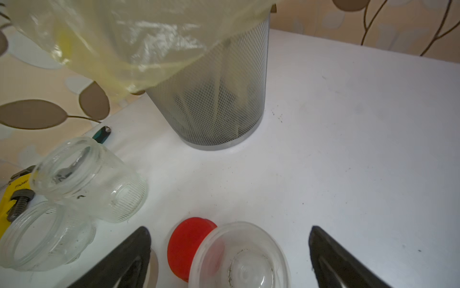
The red lid at (x=194, y=229) on the left side of the tool? Write 1 for yes and 0 for no.
=> 1
Sideways move to line up with the jar at (x=82, y=177), please. No need to be exact.
=> Left: 178 millimetres.
Quick check: fingertips to the red lid at (x=194, y=229), along the approach axis, how far? No need to be exact.
=> 82 millimetres.
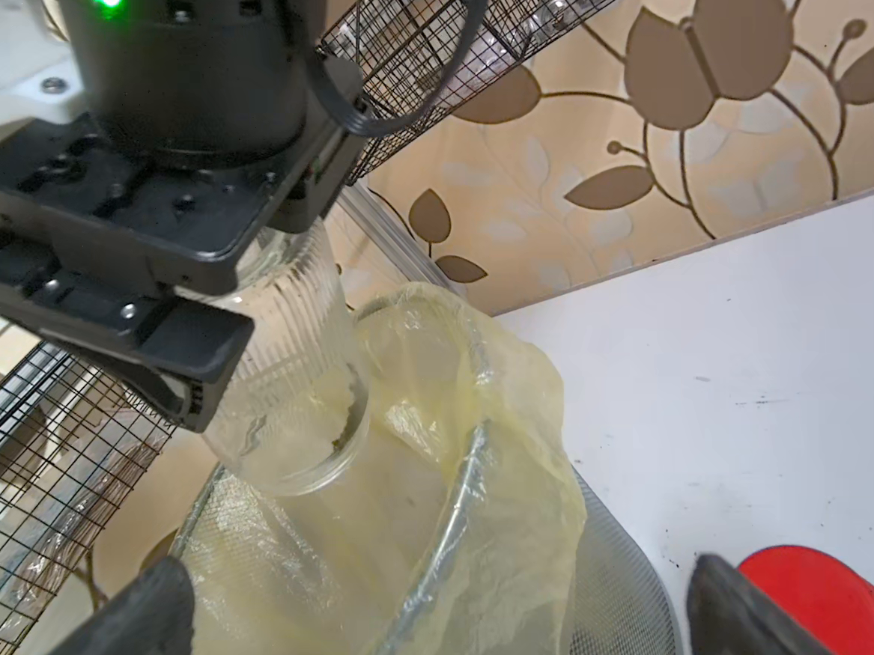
The lid at (x=818, y=590) on the left side of the tool? Write 1 for yes and 0 for no.
=> 0
Quick check: fingertips to the lid at (x=818, y=590), along the approach axis, how far? No need to be exact.
=> 85 millimetres.
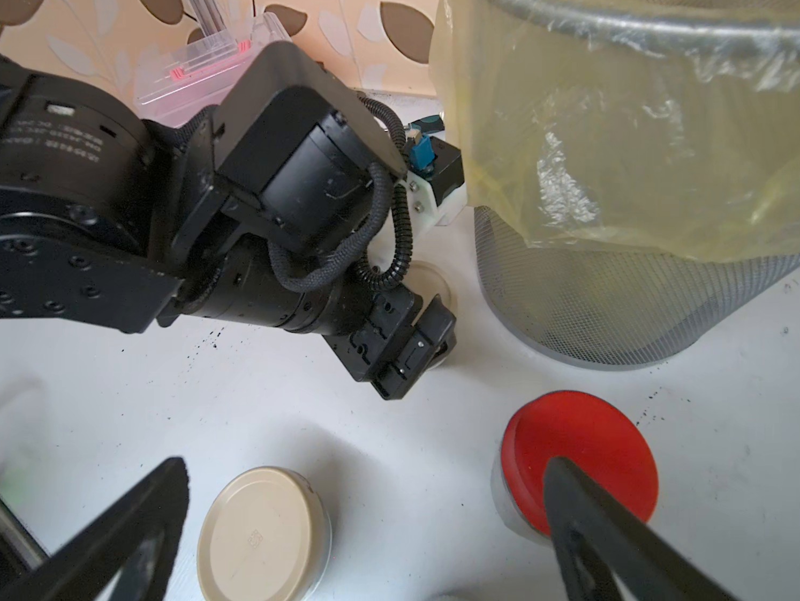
The beige lid at (x=265, y=530) on the left side of the tool? Write 1 for yes and 0 for no.
=> 1
Quick check: fingertips to the beige lid at (x=265, y=530), along the approach axis, how far? No need to be exact.
=> 85 millimetres.
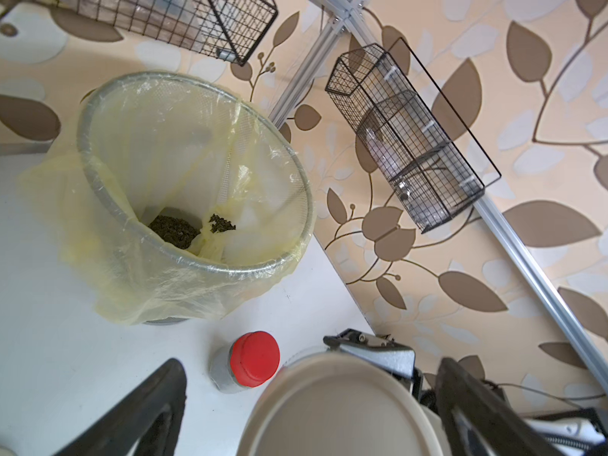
The red-lidded jar at (x=244, y=364) on the left side of the tool? Write 1 for yes and 0 for no.
=> 1
Quick check: fingertips to the red-lidded jar at (x=244, y=364), along the approach axis, how far? No need to be exact.
=> 175 millimetres.
